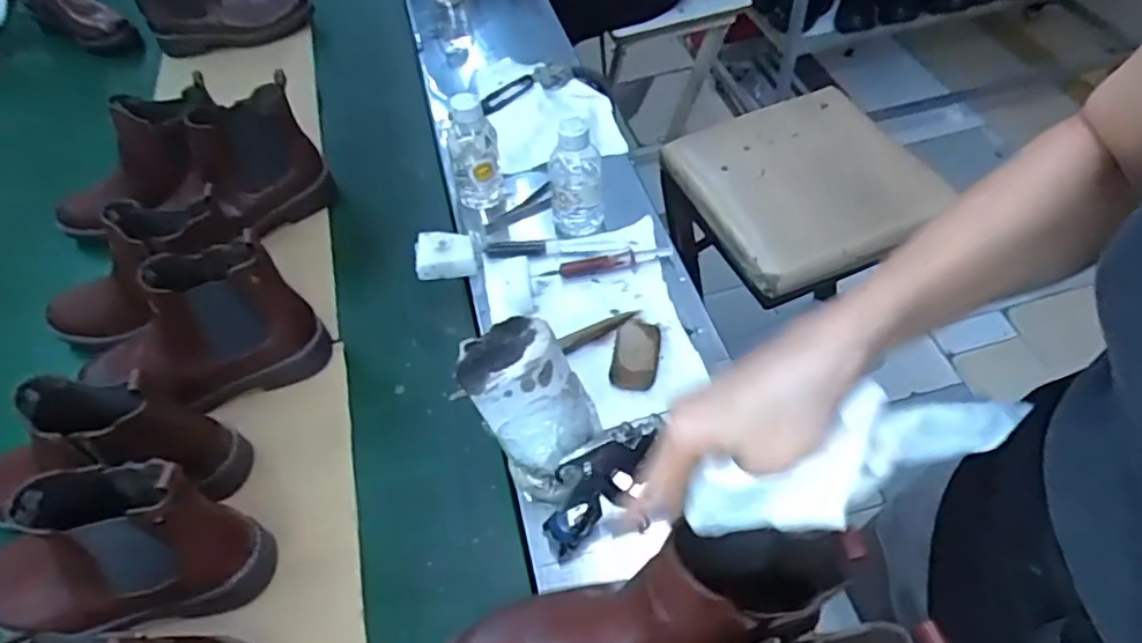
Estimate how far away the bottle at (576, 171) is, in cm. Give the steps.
Endpoints: (573, 118), (578, 237)
Physical span ≈ 13.0 cm
Apparent span = √((578 − 573)² + (237 − 118)²) = 119 px
Focal length ≈ 650 px
Distance from the camera = focal length × physical span / apparent span = 650 × 13.0 / 119 = 71.0 cm
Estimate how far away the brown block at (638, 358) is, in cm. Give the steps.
Endpoints: (639, 317), (625, 390)
Physical span ≈ 7.2 cm
Apparent span = √((639 − 625)² + (390 − 317)²) = 74 px
Distance from the camera = focal length × physical span / apparent span = 650 × 7.2 / 74 = 63.2 cm
